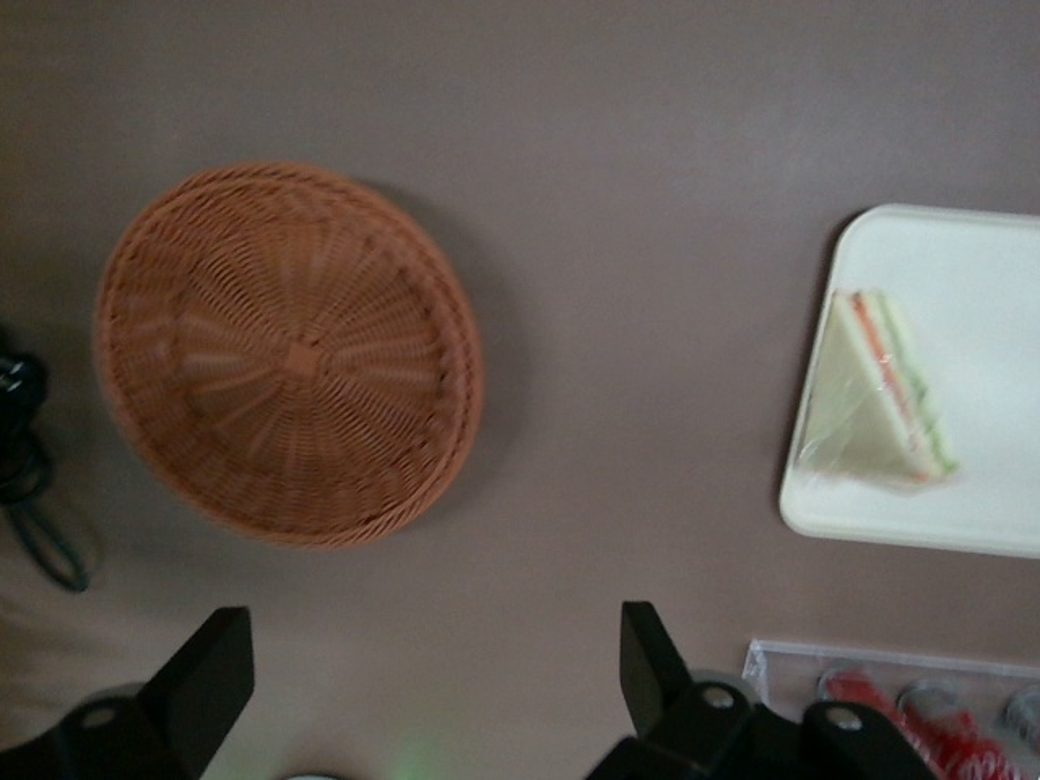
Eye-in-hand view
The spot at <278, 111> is 0mm above the table.
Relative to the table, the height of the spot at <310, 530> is 49mm.
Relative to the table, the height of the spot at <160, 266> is 33mm.
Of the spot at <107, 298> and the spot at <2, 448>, the spot at <107, 298> is higher.
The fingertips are 351mm off the table.
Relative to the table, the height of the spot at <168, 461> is 47mm.
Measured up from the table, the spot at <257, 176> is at 49mm.
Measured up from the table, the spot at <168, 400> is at 28mm.
